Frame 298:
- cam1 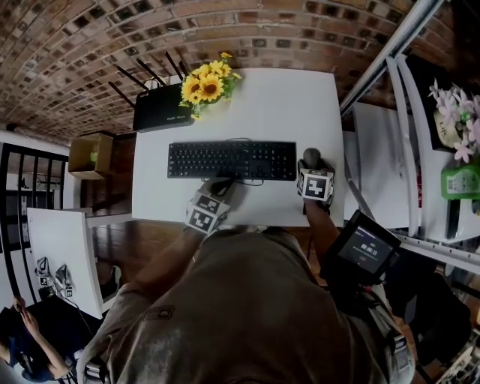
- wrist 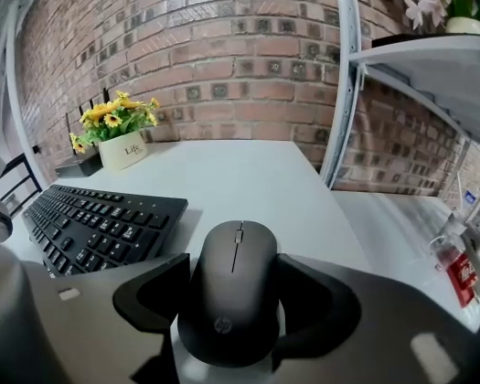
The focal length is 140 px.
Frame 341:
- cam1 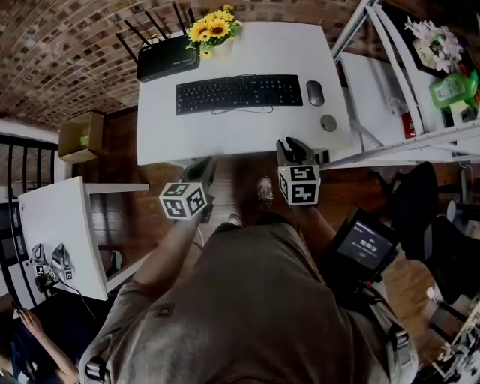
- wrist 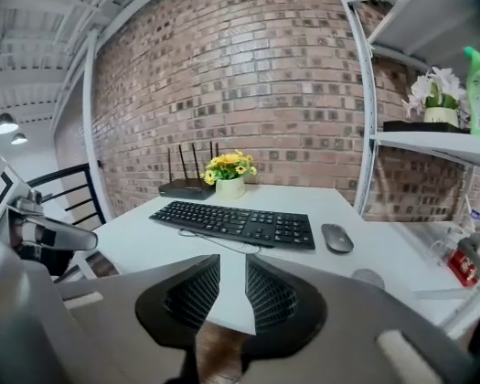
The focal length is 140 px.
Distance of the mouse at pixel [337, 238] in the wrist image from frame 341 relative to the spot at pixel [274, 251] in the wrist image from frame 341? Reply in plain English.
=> In the real scene, the spot at pixel [274, 251] in the wrist image from frame 341 and the mouse at pixel [337, 238] in the wrist image from frame 341 are separated by 13.9 centimetres, point to point.
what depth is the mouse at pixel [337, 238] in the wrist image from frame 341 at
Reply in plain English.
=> The scene depth at the mouse at pixel [337, 238] in the wrist image from frame 341 is 25.7 centimetres.
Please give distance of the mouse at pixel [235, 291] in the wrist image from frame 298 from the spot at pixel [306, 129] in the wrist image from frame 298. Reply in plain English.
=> The distance separating the mouse at pixel [235, 291] in the wrist image from frame 298 and the spot at pixel [306, 129] in the wrist image from frame 298 is roughly 43.3 centimetres.
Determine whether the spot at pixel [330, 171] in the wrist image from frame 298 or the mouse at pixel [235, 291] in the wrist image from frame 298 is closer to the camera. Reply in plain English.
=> Of the spot at pixel [330, 171] in the wrist image from frame 298 and the mouse at pixel [235, 291] in the wrist image from frame 298, the shallower in depth is the mouse at pixel [235, 291] in the wrist image from frame 298.
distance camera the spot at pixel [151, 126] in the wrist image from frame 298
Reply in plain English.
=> Relative to the camera, the spot at pixel [151, 126] in the wrist image from frame 298 sits at a depth of 40.5 centimetres.
